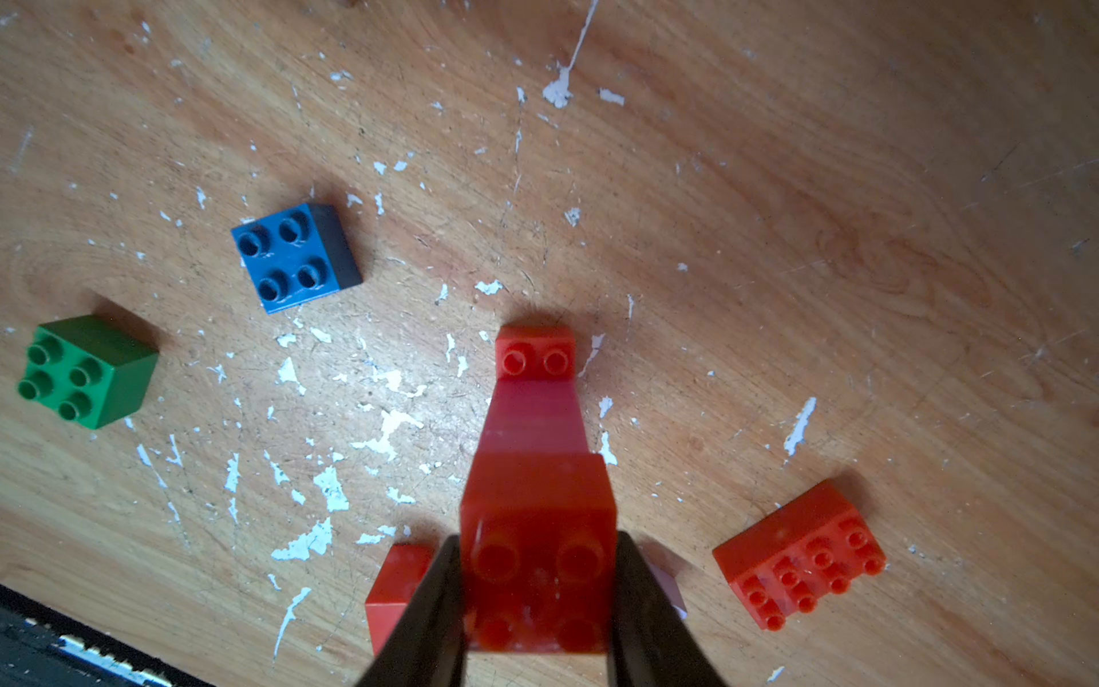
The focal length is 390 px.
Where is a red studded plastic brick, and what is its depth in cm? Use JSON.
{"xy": [795, 559], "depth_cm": 17.4}
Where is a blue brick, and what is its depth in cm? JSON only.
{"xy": [299, 261], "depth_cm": 14.4}
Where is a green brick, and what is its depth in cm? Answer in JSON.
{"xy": [89, 368], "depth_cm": 15.3}
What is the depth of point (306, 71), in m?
0.15
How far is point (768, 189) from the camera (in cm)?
15.5
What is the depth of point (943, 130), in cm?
15.0
